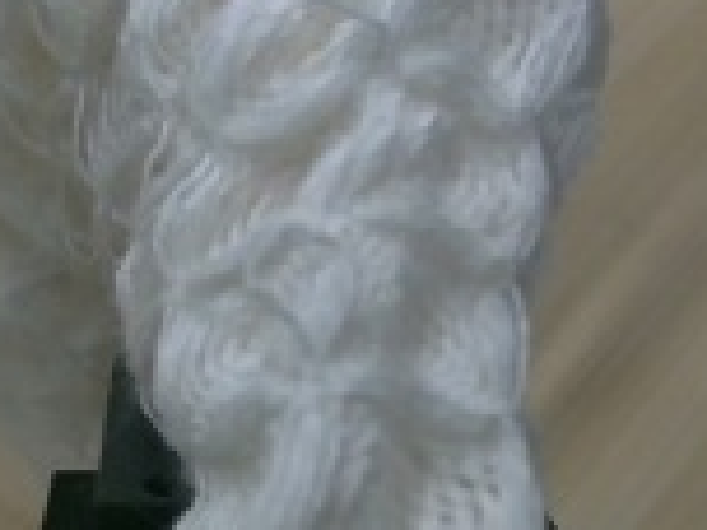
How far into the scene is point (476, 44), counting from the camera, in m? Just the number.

0.078

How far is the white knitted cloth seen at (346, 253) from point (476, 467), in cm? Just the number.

1.7

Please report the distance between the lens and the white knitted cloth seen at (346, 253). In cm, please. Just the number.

7.2

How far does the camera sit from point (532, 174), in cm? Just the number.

7.7

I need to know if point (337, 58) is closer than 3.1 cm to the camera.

nope

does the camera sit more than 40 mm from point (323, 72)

yep

